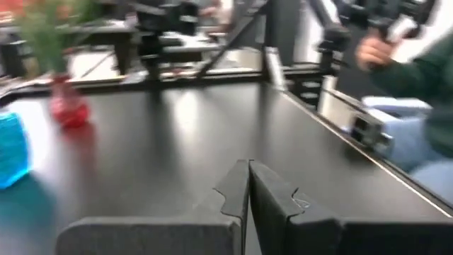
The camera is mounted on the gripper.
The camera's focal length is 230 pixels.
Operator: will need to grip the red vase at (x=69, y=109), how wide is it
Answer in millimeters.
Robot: Maybe 61 mm.
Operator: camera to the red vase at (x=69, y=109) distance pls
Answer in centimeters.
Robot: Looks like 45.0 cm.
